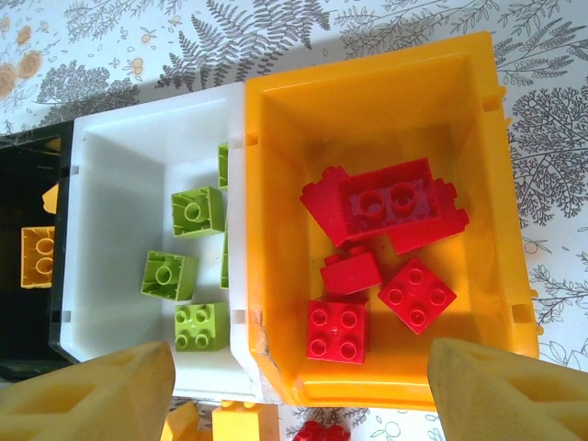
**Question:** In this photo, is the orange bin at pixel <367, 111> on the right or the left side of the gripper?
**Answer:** right

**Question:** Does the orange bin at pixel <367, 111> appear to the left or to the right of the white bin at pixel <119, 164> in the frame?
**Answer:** right

